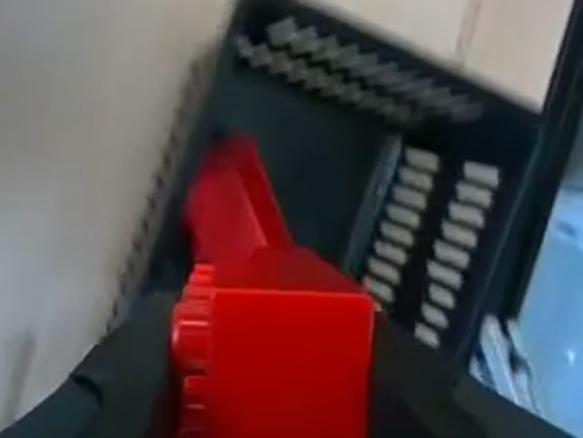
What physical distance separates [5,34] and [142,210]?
69mm

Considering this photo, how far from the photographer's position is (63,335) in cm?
21.4

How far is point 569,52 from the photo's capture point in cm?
29.0

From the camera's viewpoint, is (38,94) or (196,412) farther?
(38,94)

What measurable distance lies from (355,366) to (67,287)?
0.503 feet

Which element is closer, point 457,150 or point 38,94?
point 38,94

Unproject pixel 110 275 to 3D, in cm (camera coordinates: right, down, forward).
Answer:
(-6.0, 1.9, 21.7)

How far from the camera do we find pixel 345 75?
20.9 cm

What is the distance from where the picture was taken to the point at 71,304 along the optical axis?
213 millimetres

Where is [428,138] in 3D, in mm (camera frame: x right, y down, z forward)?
(47, -29, 246)

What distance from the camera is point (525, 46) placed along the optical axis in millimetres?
280

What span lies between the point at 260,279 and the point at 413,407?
0.029m

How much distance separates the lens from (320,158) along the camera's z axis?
245 mm

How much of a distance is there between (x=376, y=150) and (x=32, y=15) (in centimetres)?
13.1

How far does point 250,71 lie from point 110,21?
48 mm

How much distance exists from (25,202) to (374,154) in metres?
0.127

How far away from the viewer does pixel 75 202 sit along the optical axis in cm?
20.6

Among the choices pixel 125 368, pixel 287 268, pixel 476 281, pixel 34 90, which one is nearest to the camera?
pixel 125 368

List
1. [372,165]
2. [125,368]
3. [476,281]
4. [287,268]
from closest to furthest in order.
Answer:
[125,368], [287,268], [476,281], [372,165]

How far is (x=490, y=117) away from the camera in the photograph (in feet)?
0.693

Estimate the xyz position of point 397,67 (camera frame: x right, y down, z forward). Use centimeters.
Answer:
(2.8, -4.2, 19.2)

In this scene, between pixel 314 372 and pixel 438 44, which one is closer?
pixel 314 372

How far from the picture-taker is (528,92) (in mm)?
287
